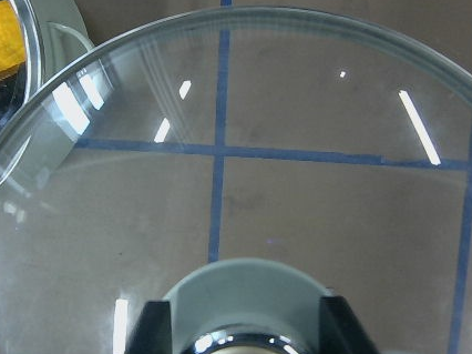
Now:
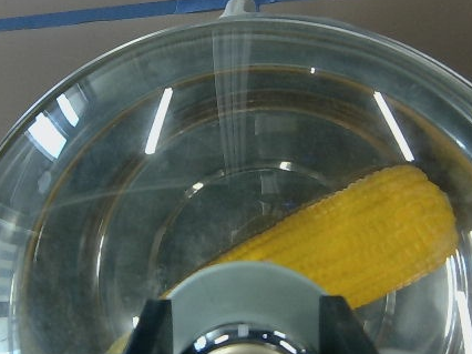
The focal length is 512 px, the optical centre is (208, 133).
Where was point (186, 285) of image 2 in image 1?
moved
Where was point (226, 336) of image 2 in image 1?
moved
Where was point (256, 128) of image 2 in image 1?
out of view
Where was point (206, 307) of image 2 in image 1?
moved
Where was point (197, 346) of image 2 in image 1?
moved
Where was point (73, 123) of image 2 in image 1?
out of view
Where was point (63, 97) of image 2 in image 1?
out of view
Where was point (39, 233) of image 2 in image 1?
out of view
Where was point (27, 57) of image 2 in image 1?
out of view
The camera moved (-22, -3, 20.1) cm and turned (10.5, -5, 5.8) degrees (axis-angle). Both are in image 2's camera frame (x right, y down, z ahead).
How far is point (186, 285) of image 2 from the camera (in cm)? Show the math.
Match in image 1: it moved, so can't triangulate
Estimated depth ≈ 15.9 cm
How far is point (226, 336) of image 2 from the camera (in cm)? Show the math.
Match in image 1: it moved, so can't triangulate
Estimated depth ≈ 14.0 cm
